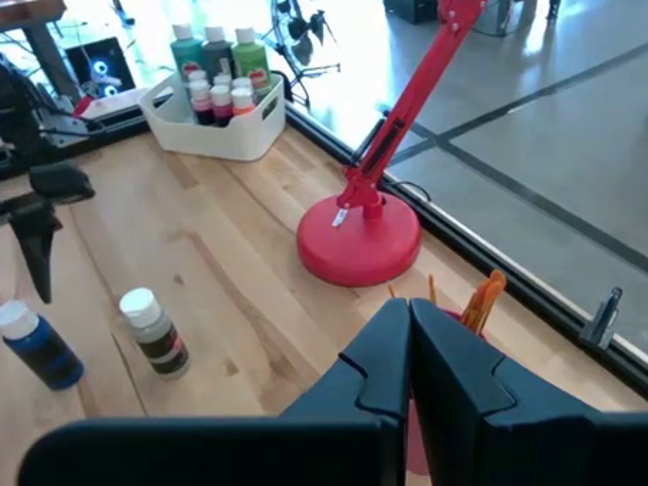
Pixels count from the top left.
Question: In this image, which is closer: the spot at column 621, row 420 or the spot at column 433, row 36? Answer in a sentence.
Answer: Measured from the camera, the closer of the spot at column 621, row 420 and the spot at column 433, row 36 is the spot at column 621, row 420.

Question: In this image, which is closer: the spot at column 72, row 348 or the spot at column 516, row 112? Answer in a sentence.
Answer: Measured from the camera, the closer of the spot at column 72, row 348 and the spot at column 516, row 112 is the spot at column 72, row 348.

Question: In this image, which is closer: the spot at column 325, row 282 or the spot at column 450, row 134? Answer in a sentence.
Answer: Measured from the camera, the closer of the spot at column 325, row 282 and the spot at column 450, row 134 is the spot at column 325, row 282.

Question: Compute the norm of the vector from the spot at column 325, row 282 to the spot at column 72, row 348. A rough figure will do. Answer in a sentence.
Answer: A string stretched from the spot at column 325, row 282 to the spot at column 72, row 348 would measure 27 centimeters.

